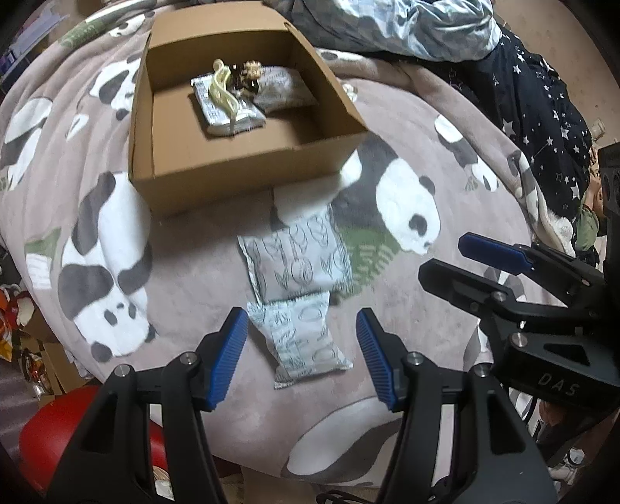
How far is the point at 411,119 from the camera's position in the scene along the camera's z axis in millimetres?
355

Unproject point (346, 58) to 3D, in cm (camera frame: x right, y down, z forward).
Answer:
(7.8, -34.3, 32.0)

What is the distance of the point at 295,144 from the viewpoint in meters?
0.290

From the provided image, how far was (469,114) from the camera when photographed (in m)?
0.369

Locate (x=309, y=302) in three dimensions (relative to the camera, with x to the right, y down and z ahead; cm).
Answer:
(0.6, 5.3, 23.6)

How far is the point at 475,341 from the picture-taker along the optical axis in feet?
0.943

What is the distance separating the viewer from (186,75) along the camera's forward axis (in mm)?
265

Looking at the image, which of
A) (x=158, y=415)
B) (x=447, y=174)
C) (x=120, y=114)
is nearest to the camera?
(x=158, y=415)

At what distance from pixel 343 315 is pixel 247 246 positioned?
134mm

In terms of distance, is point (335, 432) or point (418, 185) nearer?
point (335, 432)

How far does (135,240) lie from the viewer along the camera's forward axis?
0.237 meters

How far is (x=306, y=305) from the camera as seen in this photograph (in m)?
0.234

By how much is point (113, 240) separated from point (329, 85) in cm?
32.0

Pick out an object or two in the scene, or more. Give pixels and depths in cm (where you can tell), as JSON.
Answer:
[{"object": "pale yellow clip", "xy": [223, 90], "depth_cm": 23.6}, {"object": "dark hair accessory", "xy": [248, 76], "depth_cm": 23.8}, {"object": "open cardboard box", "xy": [248, 163], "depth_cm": 19.7}, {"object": "dark star-print cloth", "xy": [538, 104]}]

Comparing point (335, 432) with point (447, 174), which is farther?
point (447, 174)

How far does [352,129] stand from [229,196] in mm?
158

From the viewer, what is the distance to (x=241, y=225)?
266 mm

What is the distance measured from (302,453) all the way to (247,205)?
1.055 ft
